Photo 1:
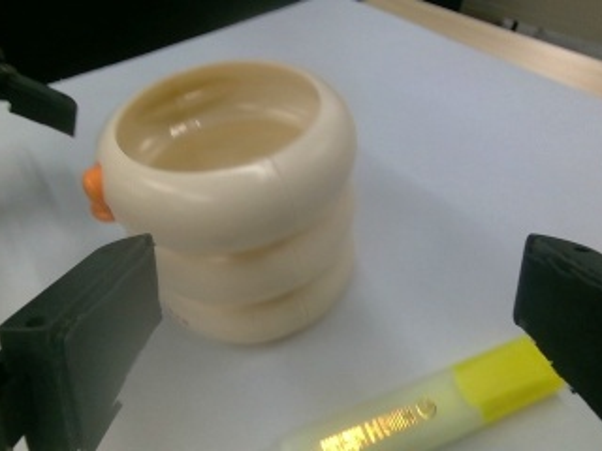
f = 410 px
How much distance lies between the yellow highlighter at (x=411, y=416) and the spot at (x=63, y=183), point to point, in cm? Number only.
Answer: 27.6
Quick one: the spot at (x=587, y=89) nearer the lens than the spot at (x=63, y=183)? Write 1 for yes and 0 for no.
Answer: 0
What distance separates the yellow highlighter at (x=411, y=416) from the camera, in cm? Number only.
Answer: 15.4
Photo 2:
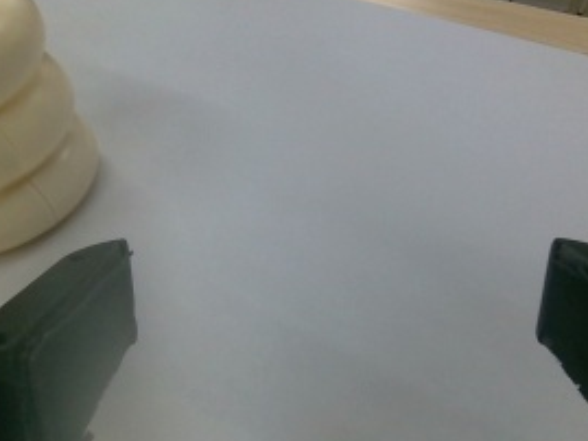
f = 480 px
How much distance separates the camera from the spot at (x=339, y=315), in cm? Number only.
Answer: 18.9
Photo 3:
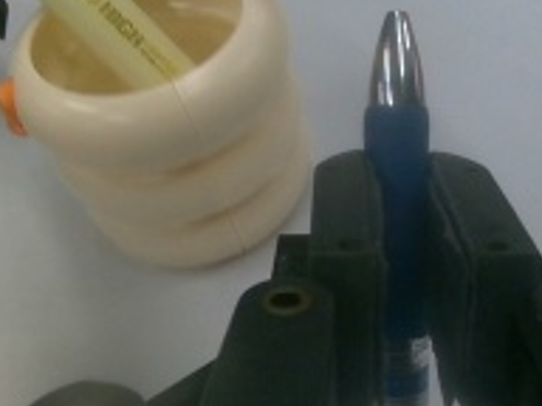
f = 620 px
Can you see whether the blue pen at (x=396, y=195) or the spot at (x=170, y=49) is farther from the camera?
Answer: spot at (x=170, y=49)
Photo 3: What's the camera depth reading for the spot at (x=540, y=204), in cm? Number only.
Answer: 26.0
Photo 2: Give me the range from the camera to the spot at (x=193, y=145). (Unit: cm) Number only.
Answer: 26.7
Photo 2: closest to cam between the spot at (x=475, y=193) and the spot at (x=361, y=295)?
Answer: spot at (x=361, y=295)
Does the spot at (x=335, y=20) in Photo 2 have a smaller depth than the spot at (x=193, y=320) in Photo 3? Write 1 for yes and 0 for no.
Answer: 0
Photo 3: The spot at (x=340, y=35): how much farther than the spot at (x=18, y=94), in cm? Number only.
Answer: 13.4
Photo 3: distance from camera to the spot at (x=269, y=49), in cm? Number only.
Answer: 21.5
